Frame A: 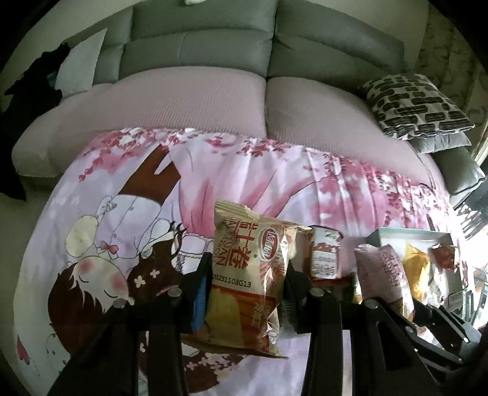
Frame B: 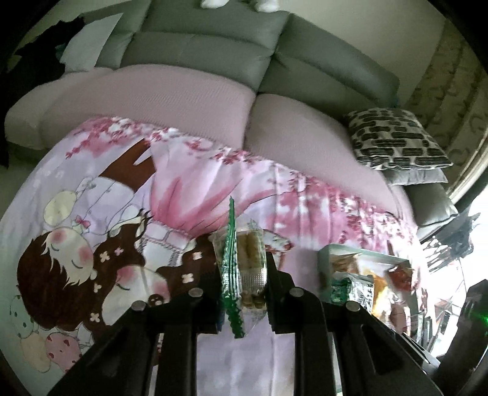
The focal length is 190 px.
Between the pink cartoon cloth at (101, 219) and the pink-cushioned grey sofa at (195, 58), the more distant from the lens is the pink-cushioned grey sofa.
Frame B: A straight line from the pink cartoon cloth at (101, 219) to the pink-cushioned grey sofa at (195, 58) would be 83.1 cm long.
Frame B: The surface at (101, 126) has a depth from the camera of 28.5 cm.
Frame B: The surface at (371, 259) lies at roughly 29.6 cm from the camera.
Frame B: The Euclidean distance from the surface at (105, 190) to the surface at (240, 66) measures 80.3 cm.
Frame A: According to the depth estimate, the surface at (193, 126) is 36.6 cm from the camera.
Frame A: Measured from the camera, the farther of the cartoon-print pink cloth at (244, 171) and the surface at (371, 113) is the surface at (371, 113).
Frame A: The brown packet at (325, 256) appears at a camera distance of 19.1 cm.
